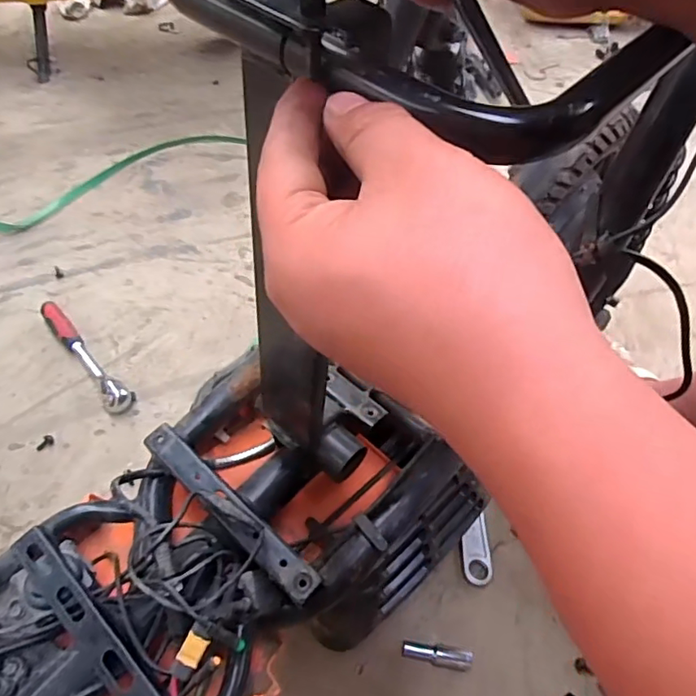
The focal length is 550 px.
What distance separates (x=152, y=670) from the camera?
1.260 feet

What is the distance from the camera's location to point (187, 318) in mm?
913

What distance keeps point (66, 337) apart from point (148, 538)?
1.814 ft

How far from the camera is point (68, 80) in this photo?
4.308 ft

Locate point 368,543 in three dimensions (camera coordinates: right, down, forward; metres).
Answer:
(0.017, 0.157, 0.440)

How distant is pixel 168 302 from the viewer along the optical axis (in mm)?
928

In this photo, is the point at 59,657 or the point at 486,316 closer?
the point at 486,316

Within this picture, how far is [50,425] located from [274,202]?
0.75m

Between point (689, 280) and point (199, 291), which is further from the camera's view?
point (689, 280)

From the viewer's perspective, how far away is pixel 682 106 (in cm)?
31.9

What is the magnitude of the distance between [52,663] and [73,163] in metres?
1.02

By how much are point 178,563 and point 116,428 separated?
16.65 inches

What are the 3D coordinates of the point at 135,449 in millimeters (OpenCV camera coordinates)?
(-299, 142, 771)

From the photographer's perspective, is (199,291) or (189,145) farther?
(189,145)

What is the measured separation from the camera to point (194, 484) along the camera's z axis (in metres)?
0.44

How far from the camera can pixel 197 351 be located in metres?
0.88

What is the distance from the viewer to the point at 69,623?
0.40 meters

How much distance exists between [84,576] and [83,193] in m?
0.86

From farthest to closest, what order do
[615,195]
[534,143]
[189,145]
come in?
1. [189,145]
2. [615,195]
3. [534,143]

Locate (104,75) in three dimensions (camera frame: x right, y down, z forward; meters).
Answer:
(-0.601, -0.673, 1.354)

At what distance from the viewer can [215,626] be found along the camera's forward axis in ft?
1.25

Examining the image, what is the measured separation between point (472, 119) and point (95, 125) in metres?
1.26

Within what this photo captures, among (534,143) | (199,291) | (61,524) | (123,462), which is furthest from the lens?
(199,291)
